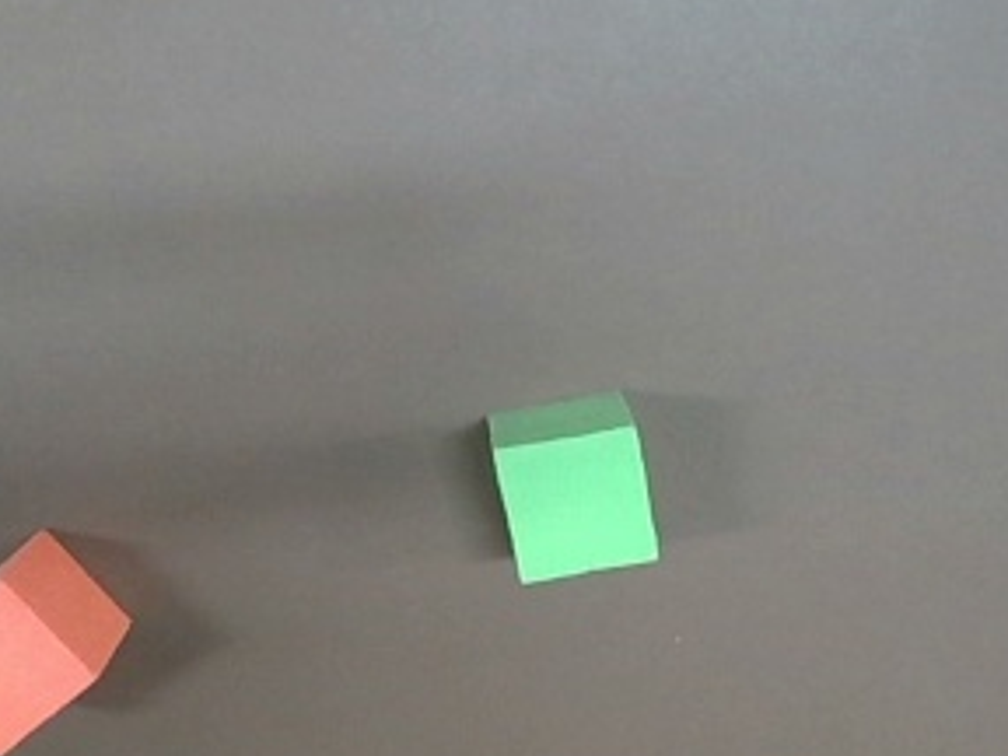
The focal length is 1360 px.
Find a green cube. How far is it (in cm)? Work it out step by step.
Location: (572, 460)
Endpoints: (558, 402), (589, 571)
Span in pixels = √((589 - 558)² + (571 - 402)²) = 172 px
Actual span ≈ 7.4 cm
Distance from the camera = focal length × actual span / span in pixels = 1360 × 7.4 / 172 = 58.5 cm
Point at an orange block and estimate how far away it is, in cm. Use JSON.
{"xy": [33, 635], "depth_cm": 56.3}
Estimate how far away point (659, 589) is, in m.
0.63
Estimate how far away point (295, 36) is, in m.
0.56
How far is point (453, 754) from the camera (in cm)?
64.9
